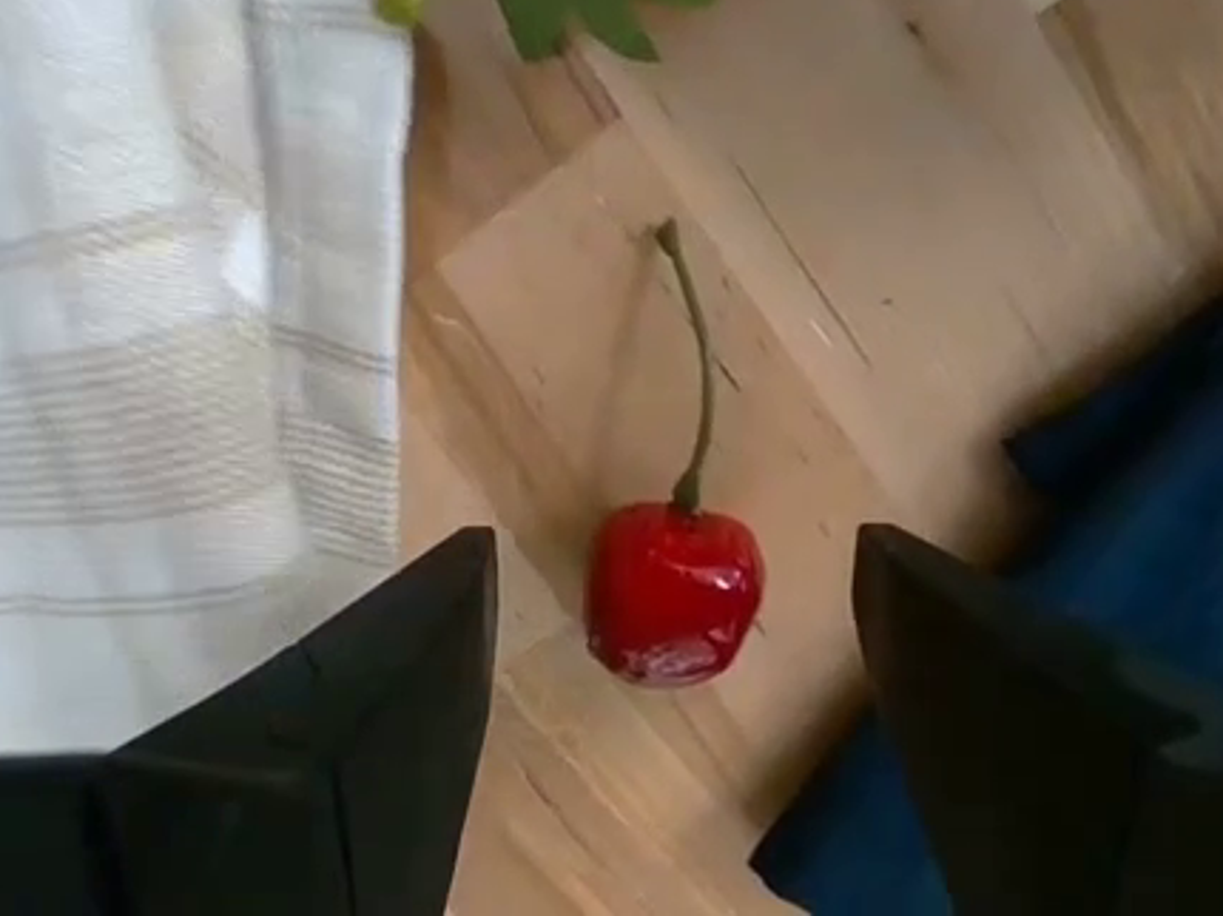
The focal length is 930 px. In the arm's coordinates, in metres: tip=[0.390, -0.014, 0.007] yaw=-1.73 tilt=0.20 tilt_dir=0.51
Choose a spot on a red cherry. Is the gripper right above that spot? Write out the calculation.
Red cherry: pixel (669, 590)
Spot straight below the gripper: (691, 562)
Error right in the image ≈ -0.002 m
Error up in the image ≈ -0.002 m
Image right, in the arm's axes = (cos(yaw), sin(yaw)) = (cos(-1.73), sin(-1.73)) = (-0.159, -0.987)
Image up, in the arm's axes = (-sin(yaw), cos(yaw)) = (0.987, -0.159)
Move = error right · image right + error up · image up = -0.002 · (-0.159, -0.987) + (-0.002) · (0.987, -0.159) = (-0.002, 0.002) m
Target = tip + move = (0.390, -0.014) + (-0.002, 0.002) = (0.388, -0.012) m
Distance to move = √((-0.002)² + 0.002²) = 0.003 m
Lined up (within 0.02 m)? 0.003 < 0.02, so yes
